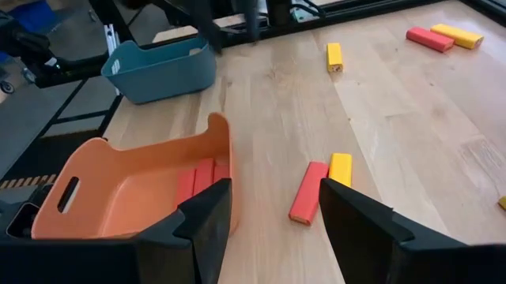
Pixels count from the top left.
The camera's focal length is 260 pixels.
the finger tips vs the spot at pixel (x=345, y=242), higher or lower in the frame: Higher
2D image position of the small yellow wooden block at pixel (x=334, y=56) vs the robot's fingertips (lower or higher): Higher
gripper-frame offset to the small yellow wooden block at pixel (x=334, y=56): Right: 13.2 cm, up: 4.2 cm, forward: 38.6 cm
